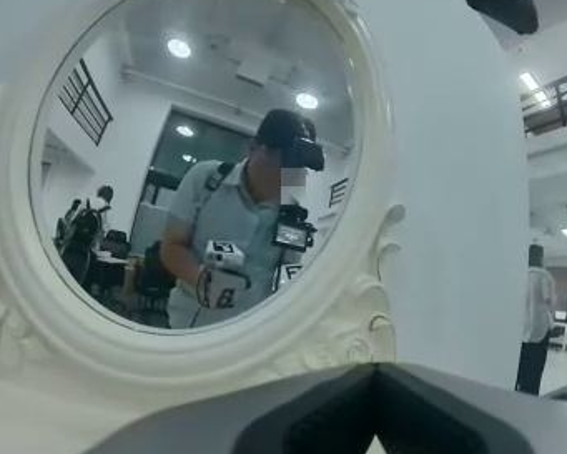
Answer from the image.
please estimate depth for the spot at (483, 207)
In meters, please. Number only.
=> 0.474
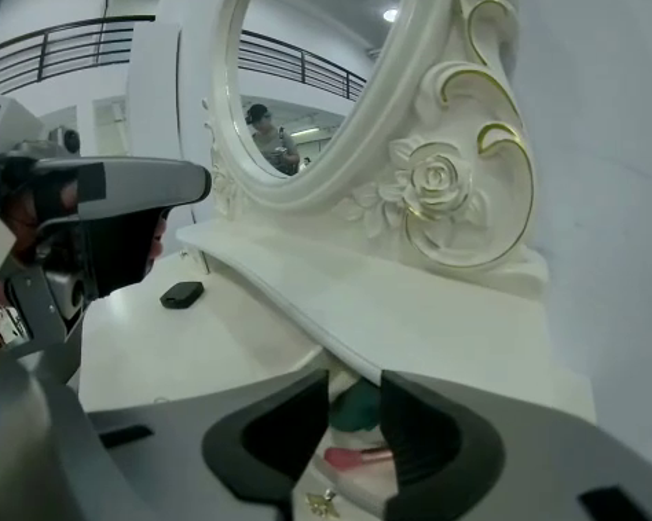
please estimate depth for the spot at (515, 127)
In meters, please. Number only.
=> 0.103
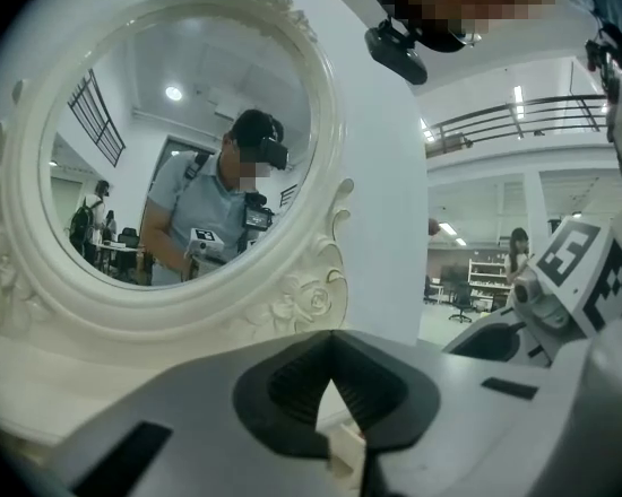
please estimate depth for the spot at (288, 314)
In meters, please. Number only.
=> 0.240
